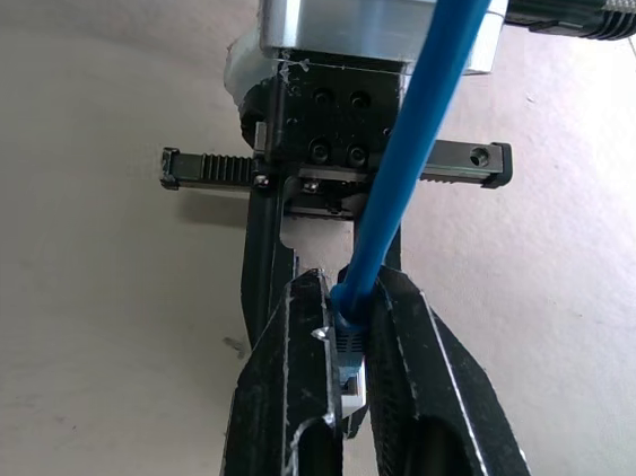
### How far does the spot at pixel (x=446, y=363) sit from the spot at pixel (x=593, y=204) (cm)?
Around 16.6 cm.

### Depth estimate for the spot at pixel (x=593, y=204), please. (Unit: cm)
Around 19.4 cm.

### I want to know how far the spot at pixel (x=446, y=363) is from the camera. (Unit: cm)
Around 6.6 cm.

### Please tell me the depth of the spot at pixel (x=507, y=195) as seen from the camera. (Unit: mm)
Around 189 mm.

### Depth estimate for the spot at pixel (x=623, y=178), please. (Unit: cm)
Around 20.4 cm.

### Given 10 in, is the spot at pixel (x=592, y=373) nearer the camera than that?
Yes.

